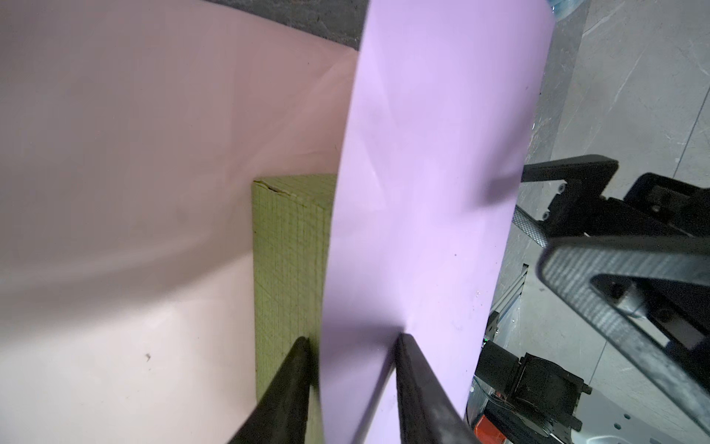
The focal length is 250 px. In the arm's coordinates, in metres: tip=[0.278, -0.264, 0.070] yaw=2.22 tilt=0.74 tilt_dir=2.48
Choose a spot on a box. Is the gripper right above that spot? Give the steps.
Box: pixel (287, 269)
Spot straight below the gripper: (352, 354)
Gap right in the image: about -0.011 m
Gap up in the image: about 0.027 m
Image right, in the arm's axes = (cos(yaw), sin(yaw)) = (cos(2.22), sin(2.22)) = (-0.605, 0.797)
Image up, in the arm's axes = (-sin(yaw), cos(yaw)) = (-0.797, -0.605)
Move = gap right * image right + gap up * image up = -0.011 * (-0.605, 0.797) + 0.027 * (-0.797, -0.605) = (-0.015, -0.025) m
Target = tip + move = (0.278, -0.264) + (-0.015, -0.025) = (0.263, -0.289) m
Length of the move = sqrt((-0.015)^2 + (-0.025)^2) = 0.029 m
Lined up (within 0.02 m)? 0.029 >= 0.02, so no
